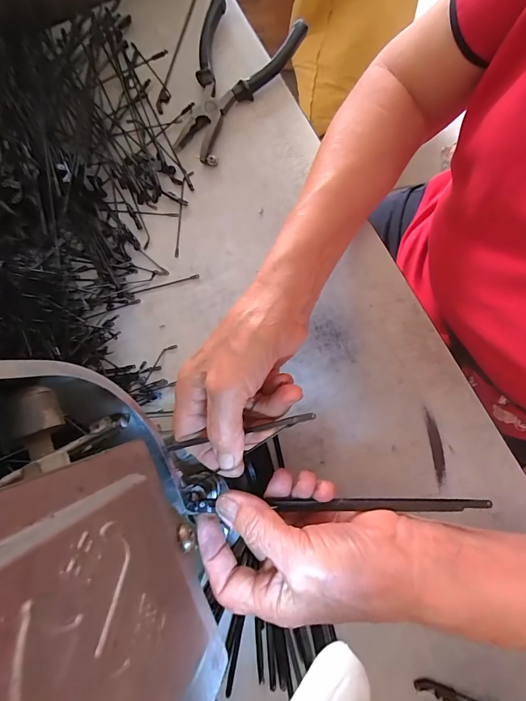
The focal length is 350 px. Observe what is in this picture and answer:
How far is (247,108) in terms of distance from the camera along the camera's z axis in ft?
1.067

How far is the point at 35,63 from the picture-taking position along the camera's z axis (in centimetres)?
33.6

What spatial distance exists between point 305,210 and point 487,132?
126mm

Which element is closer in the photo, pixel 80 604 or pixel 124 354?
pixel 80 604

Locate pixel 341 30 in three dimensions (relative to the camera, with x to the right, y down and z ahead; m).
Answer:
(0.210, -0.855, 0.797)

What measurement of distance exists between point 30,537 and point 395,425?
251 millimetres

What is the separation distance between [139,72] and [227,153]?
129 mm

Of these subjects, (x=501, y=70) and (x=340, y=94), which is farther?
(x=340, y=94)

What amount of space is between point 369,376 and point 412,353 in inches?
1.64

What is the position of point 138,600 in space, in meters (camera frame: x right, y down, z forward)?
(-0.034, 0.071, 0.121)

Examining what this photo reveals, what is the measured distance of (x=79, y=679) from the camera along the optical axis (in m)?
0.095

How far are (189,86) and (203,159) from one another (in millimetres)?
90

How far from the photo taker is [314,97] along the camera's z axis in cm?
93.9

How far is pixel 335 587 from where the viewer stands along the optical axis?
0.194 meters

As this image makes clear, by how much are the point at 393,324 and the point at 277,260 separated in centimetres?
13.2

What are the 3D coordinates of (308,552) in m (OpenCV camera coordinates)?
(0.027, 0.104, 0.203)

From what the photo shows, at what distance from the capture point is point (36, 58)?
13.23 inches

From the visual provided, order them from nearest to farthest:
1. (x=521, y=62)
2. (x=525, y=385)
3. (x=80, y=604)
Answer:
(x=80, y=604) < (x=521, y=62) < (x=525, y=385)

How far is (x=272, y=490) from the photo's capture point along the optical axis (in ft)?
0.783

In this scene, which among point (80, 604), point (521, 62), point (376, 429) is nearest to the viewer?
point (80, 604)

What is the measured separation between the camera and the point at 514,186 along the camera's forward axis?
0.605ft

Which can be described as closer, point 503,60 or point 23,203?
point 503,60

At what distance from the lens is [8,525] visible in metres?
0.099
